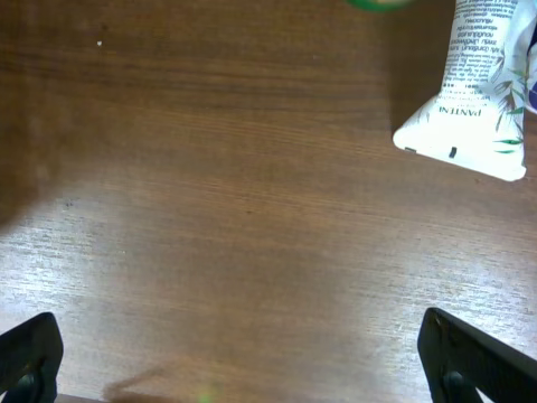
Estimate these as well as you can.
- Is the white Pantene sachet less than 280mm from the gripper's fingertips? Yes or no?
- Yes.
